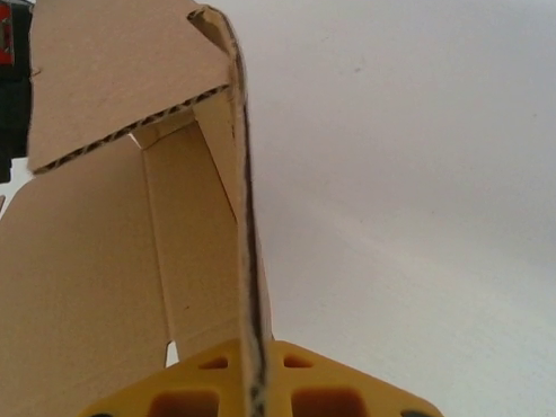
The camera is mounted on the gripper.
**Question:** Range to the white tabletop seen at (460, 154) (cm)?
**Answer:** That's 27.7 cm.

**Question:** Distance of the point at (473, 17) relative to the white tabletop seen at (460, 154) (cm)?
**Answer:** Around 10.3 cm.

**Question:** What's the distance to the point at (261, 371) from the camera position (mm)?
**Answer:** It's 77 mm away.

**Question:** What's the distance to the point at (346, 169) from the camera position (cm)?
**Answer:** Approximately 29.4 cm.

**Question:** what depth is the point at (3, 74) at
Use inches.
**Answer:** Maybe 5.7 in.

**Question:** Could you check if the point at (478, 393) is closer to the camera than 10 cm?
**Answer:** no

